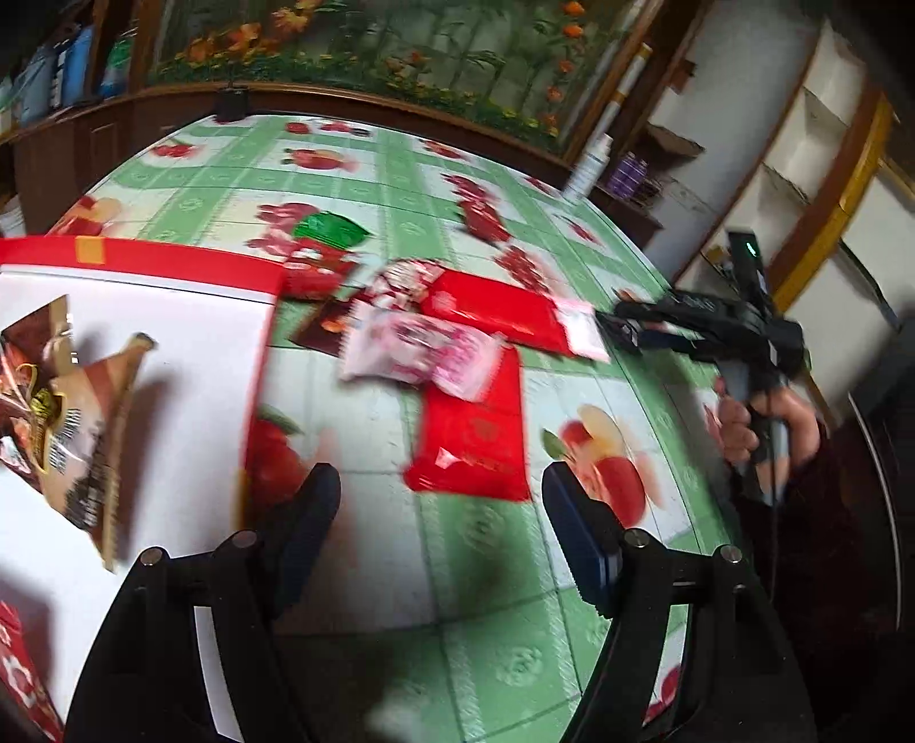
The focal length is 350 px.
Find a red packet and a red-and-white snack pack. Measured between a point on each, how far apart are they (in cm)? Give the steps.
Red packet: at (472, 444), depth ≈ 15.3 cm
Red-and-white snack pack: at (392, 344), depth ≈ 15.3 cm
Offset in the image plane ≈ 5.6 cm
Depth offset = 15.3 - 15.3 = 0.0 cm
Distance = √(offset in the image plane² + depth offset²) = √(5.6² + 0.0²) = 5.6 cm
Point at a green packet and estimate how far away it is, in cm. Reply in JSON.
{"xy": [329, 228], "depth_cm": 22.3}
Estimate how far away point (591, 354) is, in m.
0.248
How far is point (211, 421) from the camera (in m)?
0.126
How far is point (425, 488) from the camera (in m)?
0.149
